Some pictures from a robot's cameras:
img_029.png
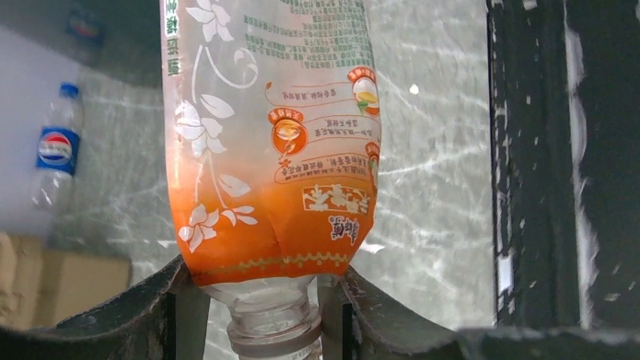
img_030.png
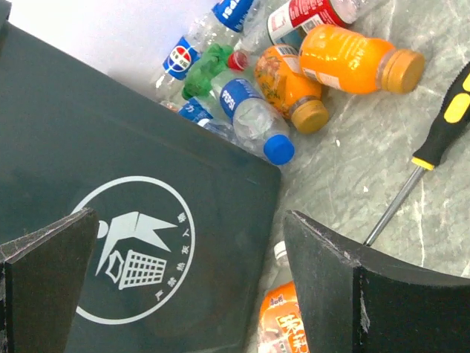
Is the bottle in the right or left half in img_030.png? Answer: right
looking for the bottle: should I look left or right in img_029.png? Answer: left
